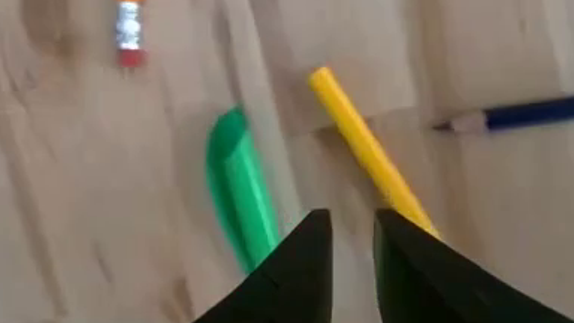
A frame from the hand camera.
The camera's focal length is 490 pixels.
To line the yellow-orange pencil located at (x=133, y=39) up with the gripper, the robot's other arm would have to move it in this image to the right.
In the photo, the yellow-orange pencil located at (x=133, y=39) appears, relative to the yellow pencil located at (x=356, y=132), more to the left.
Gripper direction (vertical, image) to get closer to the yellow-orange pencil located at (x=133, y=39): up.
